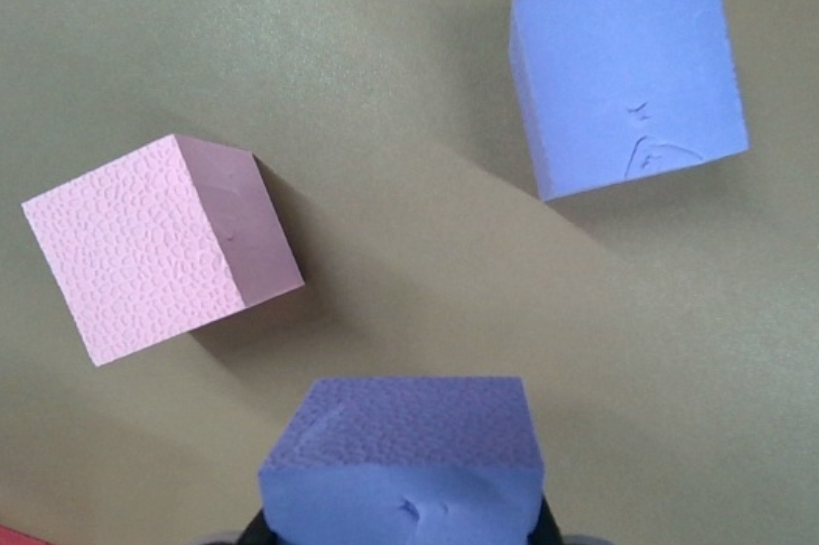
the pink block at (164,243) breadth (mm) = 83
depth order the pink block at (164,243) vs the purple block at (397,494) - farther = pink block
